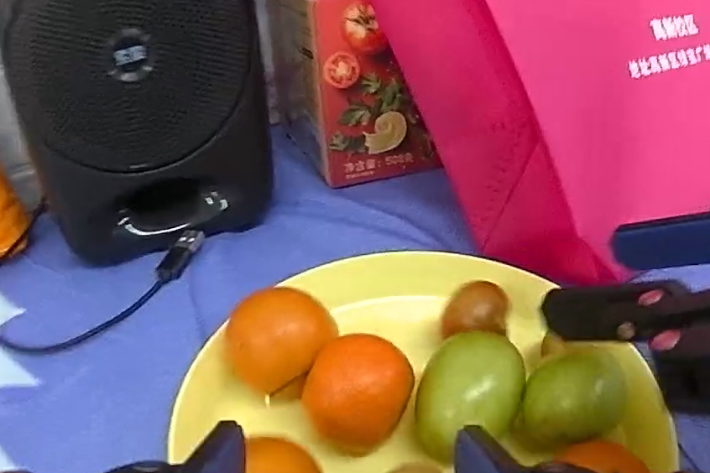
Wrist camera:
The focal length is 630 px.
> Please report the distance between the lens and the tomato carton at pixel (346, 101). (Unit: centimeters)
Approximately 33.6 centimeters.
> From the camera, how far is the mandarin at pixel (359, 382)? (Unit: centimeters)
The mandarin at pixel (359, 382) sits about 20.4 centimeters away.
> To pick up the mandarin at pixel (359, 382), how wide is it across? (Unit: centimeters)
Maybe 3.5 centimeters.
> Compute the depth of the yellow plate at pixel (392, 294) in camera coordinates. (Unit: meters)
Maybe 0.282 meters.
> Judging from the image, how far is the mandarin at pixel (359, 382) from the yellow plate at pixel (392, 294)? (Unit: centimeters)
roughly 8.4 centimeters
